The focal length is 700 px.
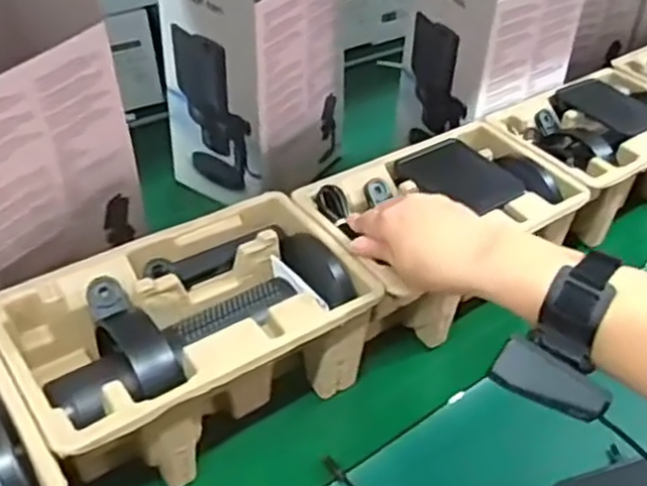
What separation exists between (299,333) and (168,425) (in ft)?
0.317

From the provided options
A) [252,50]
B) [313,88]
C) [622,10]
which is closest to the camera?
[252,50]

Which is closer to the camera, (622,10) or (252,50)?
(252,50)

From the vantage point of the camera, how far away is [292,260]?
537mm

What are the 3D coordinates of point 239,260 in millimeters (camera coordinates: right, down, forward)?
(-60, 12, 540)

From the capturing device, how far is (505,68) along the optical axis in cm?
66.3

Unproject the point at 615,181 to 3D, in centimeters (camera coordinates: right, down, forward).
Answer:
(27.0, -5.8, 61.3)

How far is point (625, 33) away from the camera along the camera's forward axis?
88.4 centimetres

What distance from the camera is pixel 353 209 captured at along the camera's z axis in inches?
23.18

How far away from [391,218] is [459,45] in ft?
0.881

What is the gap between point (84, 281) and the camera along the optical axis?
1.650 ft

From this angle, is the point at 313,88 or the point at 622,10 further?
the point at 622,10

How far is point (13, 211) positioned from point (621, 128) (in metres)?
0.540

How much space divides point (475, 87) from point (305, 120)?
17.1cm

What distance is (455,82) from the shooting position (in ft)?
2.260

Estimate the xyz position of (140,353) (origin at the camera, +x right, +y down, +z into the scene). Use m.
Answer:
(-0.121, 0.074, 0.504)

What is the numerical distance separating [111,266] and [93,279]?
1.5 cm

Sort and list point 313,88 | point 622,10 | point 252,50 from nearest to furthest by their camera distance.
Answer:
point 252,50, point 313,88, point 622,10

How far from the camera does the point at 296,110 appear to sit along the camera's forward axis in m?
0.680

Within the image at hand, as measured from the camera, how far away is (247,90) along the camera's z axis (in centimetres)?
63.0

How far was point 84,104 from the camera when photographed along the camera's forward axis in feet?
1.749

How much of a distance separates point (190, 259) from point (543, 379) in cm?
27.4
